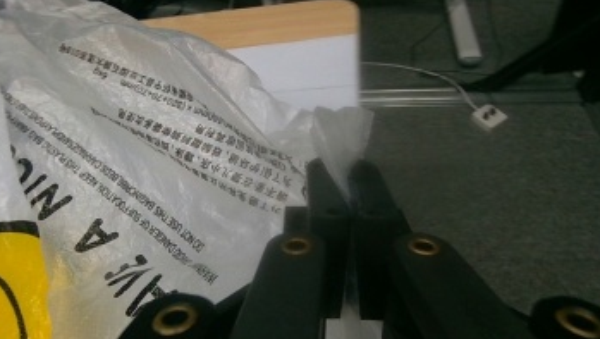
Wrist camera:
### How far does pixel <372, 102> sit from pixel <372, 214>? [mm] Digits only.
1137

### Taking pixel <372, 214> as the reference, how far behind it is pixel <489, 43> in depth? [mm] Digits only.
1177

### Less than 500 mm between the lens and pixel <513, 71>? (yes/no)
no

